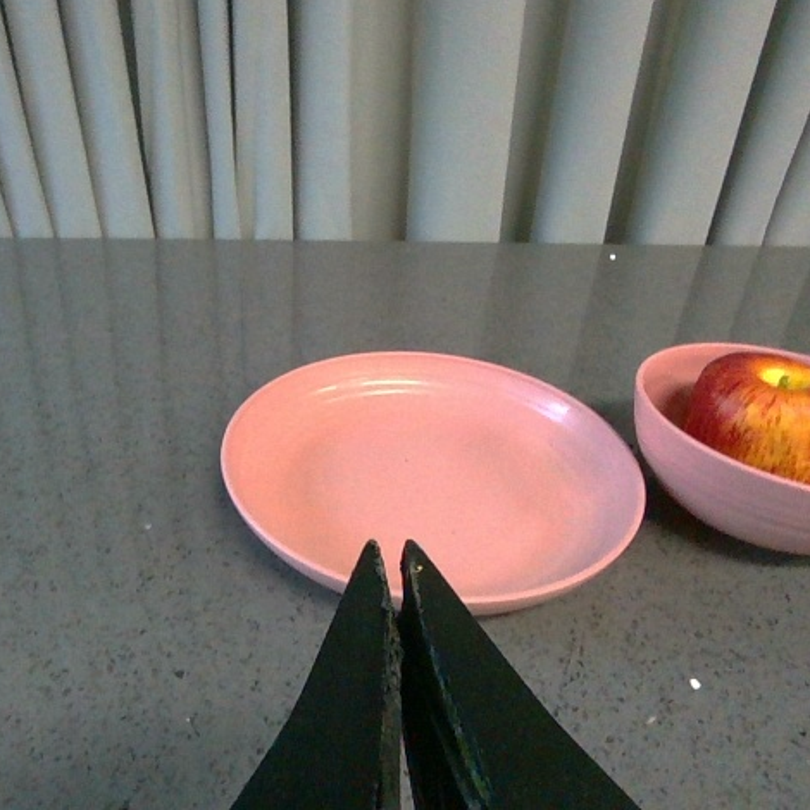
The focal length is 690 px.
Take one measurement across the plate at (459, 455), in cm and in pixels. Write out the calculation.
Actual size ≈ 18.7 cm
Edges: (220, 457), (643, 504)
Apparent size = √((643 - 220)² + (504 - 457)²) = 426 px
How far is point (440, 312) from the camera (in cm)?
55.0
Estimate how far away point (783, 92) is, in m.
0.615
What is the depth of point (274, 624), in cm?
26.9
